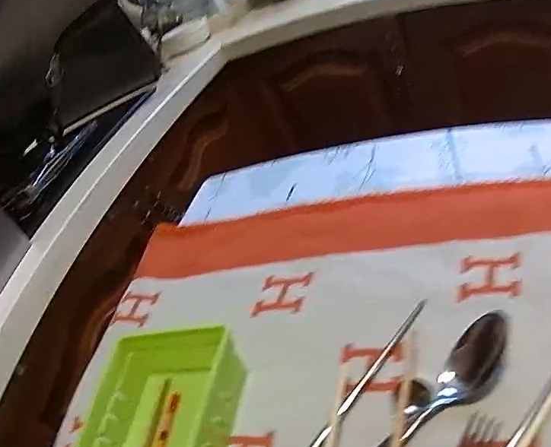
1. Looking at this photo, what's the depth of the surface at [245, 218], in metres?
0.52 metres
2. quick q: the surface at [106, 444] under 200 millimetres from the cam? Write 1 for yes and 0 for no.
0
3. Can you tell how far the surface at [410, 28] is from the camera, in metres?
0.80 metres
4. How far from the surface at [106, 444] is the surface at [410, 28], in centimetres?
82 centimetres
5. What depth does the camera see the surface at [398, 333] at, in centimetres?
32 centimetres
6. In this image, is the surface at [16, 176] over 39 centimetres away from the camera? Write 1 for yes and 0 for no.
1
